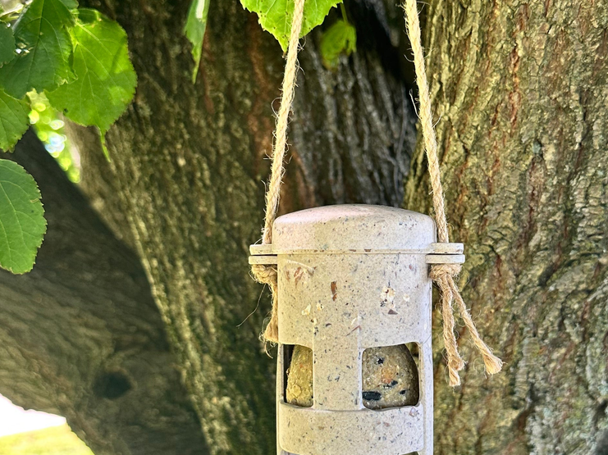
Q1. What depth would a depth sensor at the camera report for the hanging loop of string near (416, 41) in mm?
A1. 475

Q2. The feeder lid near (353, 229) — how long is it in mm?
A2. 69

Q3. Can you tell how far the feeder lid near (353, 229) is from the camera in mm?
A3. 473

